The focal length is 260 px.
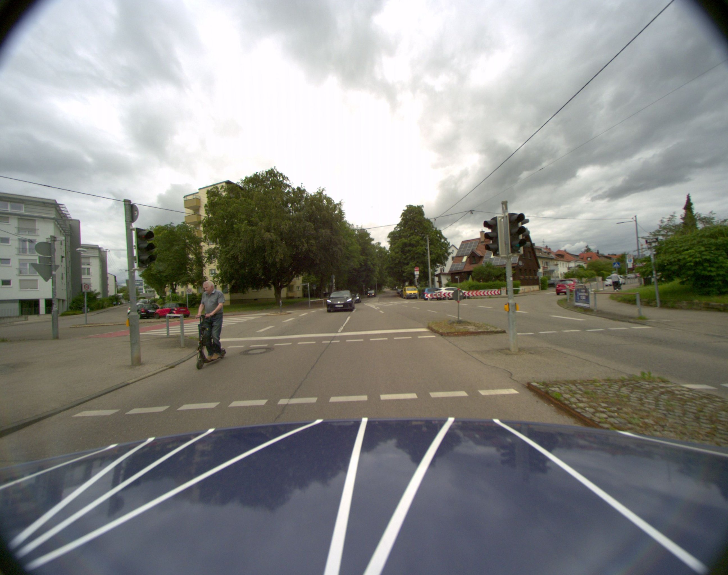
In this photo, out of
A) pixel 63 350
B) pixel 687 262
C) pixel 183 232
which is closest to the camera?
pixel 63 350

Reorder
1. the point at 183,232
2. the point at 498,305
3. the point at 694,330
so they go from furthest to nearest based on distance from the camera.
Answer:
1. the point at 183,232
2. the point at 498,305
3. the point at 694,330

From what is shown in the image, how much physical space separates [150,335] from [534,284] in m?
44.7

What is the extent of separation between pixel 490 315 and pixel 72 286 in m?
71.6

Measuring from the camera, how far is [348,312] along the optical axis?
1776cm

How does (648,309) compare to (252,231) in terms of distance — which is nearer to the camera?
(648,309)

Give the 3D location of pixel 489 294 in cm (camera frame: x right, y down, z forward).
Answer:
(1451, 52, 2977)

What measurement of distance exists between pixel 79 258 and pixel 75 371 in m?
69.0

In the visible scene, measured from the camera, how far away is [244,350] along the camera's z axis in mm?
7582

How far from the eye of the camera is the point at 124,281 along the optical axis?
18.0ft

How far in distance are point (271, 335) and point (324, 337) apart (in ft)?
7.67

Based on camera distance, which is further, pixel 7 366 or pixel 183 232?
pixel 183 232

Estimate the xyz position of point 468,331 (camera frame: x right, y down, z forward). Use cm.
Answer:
(353, 140, 873)

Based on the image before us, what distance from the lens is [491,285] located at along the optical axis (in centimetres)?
3383

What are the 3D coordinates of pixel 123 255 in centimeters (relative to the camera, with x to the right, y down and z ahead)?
(-517, -75, 546)

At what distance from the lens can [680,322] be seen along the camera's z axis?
336 inches

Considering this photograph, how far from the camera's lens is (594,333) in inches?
318

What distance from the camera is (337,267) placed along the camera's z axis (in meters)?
43.8

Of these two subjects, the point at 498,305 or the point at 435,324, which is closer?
the point at 435,324

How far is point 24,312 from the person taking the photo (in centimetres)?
3590

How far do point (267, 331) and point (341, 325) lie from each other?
3.18 metres

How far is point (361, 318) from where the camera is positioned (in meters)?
13.7

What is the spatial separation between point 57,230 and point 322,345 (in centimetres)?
5545
